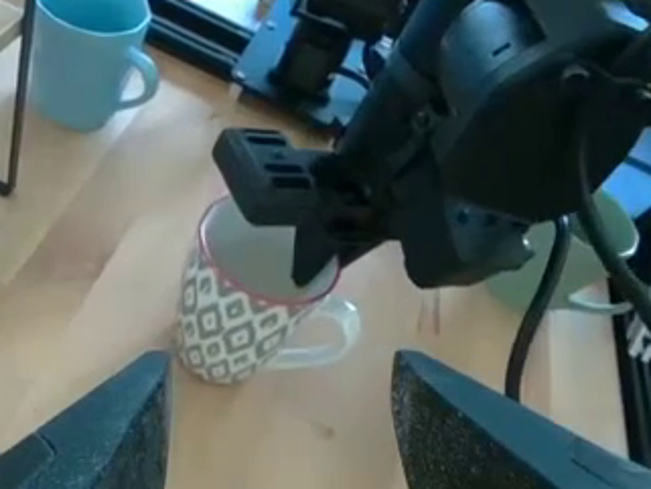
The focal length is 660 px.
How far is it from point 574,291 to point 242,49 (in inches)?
15.18

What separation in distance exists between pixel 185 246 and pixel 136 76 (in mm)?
183

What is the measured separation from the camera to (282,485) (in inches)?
15.84

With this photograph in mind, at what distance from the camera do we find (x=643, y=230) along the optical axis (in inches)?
26.47

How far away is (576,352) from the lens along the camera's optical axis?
606 millimetres

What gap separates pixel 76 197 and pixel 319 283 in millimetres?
208

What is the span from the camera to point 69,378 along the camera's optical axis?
1.256 feet

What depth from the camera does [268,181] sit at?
306 millimetres

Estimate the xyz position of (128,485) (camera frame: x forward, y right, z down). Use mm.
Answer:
(72, -23, 28)

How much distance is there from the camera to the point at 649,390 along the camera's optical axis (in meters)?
0.611

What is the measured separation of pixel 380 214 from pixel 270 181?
0.065m

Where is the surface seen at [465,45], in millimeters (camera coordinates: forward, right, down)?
(253, 50, -73)

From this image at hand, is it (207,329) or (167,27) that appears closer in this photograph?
(207,329)

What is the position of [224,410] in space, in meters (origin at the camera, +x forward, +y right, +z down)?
(0.416, -0.066, 0.107)

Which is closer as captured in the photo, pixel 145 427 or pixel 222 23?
pixel 145 427

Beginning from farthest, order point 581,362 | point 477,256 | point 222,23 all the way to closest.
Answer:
1. point 222,23
2. point 581,362
3. point 477,256

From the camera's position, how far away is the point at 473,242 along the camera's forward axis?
1.005 feet

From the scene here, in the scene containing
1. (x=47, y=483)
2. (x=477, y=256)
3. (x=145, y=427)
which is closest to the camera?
(x=47, y=483)

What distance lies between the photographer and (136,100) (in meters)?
0.497

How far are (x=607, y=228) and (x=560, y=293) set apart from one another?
0.208 ft

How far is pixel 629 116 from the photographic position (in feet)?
0.781

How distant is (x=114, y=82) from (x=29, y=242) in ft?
0.473

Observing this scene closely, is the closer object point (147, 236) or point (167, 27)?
point (147, 236)
